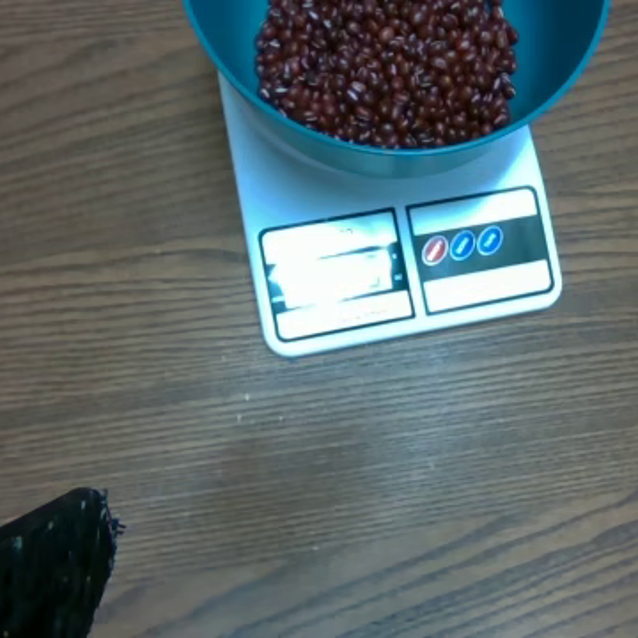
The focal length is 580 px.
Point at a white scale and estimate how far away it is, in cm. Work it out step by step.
Position in the image: (394, 257)
Edges: (243, 220), (538, 165)
Apparent span = √((538 − 243)² + (220 − 165)²) = 300 px
Real span ≈ 15.2 cm
Distance = focal length × real span ÷ apparent span = 580 × 15.2 ÷ 300 = 29.4 cm
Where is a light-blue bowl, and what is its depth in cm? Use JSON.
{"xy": [559, 25], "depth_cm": 25.6}
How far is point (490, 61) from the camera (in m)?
0.271
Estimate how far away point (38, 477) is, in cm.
27.2
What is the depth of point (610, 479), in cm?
29.7
